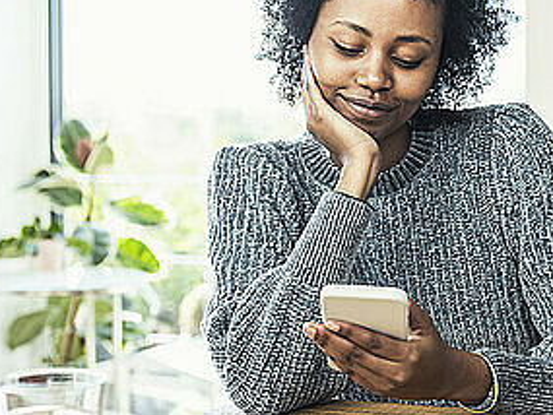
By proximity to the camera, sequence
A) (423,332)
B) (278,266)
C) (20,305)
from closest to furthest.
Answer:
(423,332)
(278,266)
(20,305)

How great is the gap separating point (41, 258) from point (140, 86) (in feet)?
2.17

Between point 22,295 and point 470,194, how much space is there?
6.99 ft

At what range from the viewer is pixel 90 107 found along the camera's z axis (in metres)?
3.90

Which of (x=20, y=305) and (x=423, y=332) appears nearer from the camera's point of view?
(x=423, y=332)

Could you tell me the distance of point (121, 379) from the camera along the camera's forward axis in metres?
3.74

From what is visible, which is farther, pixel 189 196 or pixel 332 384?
pixel 189 196

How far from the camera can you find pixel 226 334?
1.49m

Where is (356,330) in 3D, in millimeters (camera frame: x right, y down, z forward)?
(85, 131, 1247)

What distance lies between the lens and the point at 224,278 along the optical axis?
5.07 feet

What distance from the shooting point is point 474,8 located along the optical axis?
1760mm

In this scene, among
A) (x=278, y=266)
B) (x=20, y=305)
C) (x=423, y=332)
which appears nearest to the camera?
(x=423, y=332)

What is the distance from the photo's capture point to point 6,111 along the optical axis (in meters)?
3.77

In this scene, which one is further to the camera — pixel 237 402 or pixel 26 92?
pixel 26 92

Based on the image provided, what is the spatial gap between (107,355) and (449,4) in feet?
7.74

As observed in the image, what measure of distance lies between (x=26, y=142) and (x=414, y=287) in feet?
8.16

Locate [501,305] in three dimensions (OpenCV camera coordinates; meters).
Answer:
(0.31, 0.13, 1.60)

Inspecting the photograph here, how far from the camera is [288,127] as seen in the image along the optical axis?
3656 mm

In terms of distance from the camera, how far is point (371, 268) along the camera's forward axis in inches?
64.4

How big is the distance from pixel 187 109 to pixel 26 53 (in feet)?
1.89

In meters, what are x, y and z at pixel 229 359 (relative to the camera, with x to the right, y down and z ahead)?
(-0.06, 0.19, 1.45)

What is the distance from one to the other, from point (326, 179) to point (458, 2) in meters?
0.34

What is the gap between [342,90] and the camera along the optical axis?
164 cm
